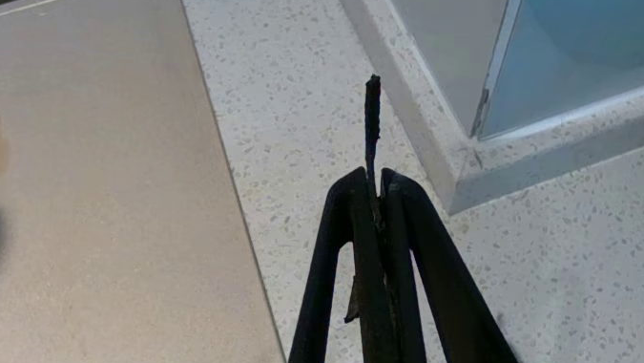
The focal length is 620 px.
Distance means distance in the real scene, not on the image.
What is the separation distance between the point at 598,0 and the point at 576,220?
0.133 metres

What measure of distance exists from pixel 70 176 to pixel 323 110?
164mm

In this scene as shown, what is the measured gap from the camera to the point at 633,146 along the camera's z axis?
37.2cm

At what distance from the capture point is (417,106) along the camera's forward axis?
13.96 inches

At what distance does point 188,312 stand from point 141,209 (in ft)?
0.239

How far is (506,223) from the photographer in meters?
0.356

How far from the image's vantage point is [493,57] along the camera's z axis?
0.280 meters

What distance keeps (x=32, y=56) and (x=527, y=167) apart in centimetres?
33.9

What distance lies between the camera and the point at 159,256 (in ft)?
1.149

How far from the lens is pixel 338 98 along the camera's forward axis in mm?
408

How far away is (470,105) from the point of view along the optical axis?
0.318m

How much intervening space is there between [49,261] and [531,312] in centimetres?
27.1

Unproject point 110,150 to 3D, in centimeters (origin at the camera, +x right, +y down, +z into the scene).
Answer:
(-13.3, -1.9, 38.9)

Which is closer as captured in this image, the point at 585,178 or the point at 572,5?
the point at 572,5

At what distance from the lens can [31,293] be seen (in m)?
0.340

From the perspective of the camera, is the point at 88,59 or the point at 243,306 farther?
the point at 88,59

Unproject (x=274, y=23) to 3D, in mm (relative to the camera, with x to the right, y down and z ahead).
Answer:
(-35, -113, 449)

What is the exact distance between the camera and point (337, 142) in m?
0.390

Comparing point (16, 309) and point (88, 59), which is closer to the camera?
point (16, 309)

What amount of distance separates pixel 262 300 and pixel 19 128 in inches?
8.02

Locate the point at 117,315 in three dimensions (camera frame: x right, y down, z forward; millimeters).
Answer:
(-111, 73, 332)
